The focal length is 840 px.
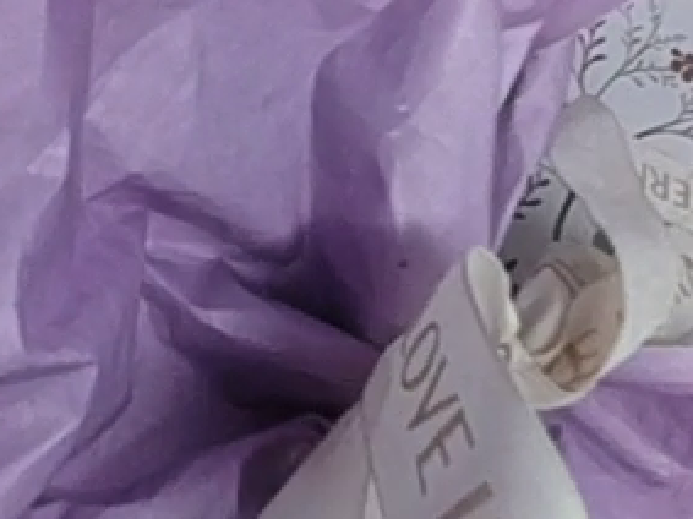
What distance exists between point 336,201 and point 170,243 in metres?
0.025

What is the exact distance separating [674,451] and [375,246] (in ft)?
0.295

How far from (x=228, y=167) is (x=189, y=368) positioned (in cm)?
3.1

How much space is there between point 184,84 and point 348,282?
0.043m

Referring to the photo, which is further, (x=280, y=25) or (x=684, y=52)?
(x=684, y=52)

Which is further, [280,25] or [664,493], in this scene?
[664,493]

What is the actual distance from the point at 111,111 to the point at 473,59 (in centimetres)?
5.2

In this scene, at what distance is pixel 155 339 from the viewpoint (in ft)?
0.386

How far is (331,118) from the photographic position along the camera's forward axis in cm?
11.8

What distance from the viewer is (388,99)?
115 millimetres

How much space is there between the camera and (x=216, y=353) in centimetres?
12.1

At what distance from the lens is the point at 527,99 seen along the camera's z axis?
0.144m

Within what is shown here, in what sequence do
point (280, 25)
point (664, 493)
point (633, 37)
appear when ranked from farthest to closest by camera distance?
point (633, 37) → point (664, 493) → point (280, 25)

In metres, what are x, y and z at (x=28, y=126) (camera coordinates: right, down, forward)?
(-0.030, -0.012, 0.074)

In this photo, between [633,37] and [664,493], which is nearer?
[664,493]

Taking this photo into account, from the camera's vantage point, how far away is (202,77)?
0.330ft

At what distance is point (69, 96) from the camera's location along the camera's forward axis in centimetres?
8.0

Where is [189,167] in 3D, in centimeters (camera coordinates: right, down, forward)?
(-2.0, -1.2, 10.5)

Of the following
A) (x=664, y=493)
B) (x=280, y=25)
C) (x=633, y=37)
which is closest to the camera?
(x=280, y=25)

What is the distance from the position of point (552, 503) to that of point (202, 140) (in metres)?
0.061

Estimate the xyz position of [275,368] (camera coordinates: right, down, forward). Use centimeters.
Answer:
(-1.1, 1.6, 12.4)

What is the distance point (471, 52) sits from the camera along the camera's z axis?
0.376 feet

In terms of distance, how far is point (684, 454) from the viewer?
0.547 feet
